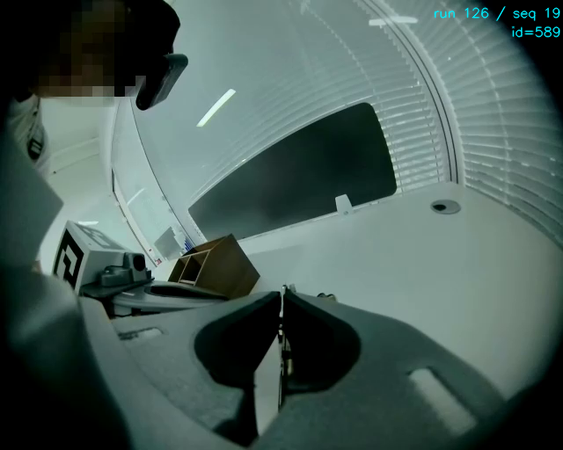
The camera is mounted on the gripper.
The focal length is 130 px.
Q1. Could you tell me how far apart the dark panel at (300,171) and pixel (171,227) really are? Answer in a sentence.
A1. The 3D distance between the dark panel at (300,171) and pixel (171,227) comes to 90.0 centimetres.

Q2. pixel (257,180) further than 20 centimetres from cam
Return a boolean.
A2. true

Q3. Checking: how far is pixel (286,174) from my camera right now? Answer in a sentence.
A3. From where the picture was taken, pixel (286,174) is about 37.5 centimetres away.

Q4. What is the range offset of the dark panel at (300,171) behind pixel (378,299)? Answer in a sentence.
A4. Depth-wise, the dark panel at (300,171) exceeds pixel (378,299) by 21.5 centimetres.

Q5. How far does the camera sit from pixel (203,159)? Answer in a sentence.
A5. From the viewpoint of this photo, pixel (203,159) is 43.7 centimetres away.

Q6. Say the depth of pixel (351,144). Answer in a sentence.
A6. From where the picture was taken, pixel (351,144) is about 28.8 centimetres away.

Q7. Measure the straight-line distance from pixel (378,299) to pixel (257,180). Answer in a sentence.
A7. The distance from pixel (378,299) to pixel (257,180) is 42.1 centimetres.

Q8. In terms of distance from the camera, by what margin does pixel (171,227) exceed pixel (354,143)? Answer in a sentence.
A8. Along the optical axis, pixel (171,227) is offset behind pixel (354,143) by 45.5 centimetres.

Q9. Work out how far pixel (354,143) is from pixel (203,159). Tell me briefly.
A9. Straight-line distance, pixel (354,143) to pixel (203,159): 51.4 centimetres.

